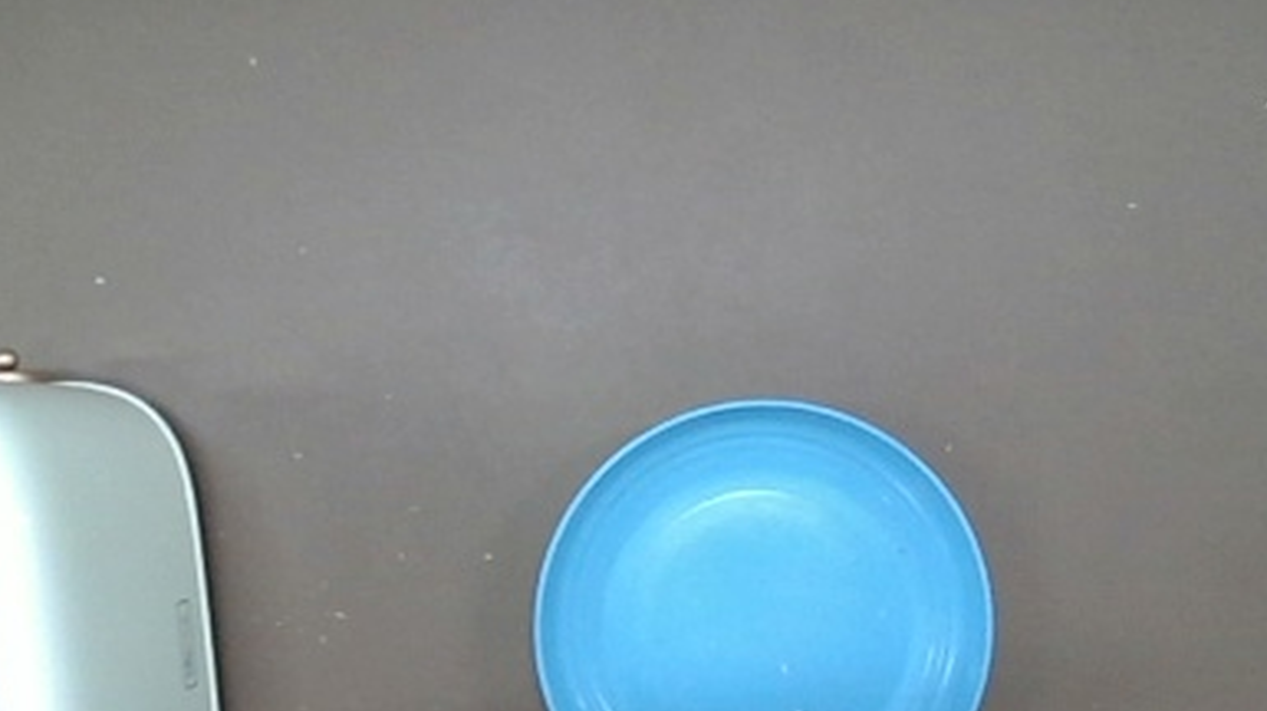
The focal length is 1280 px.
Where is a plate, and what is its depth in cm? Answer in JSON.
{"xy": [765, 607], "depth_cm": 56.8}
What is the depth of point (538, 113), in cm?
56.7
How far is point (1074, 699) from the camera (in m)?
0.58
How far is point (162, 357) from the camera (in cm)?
57.6
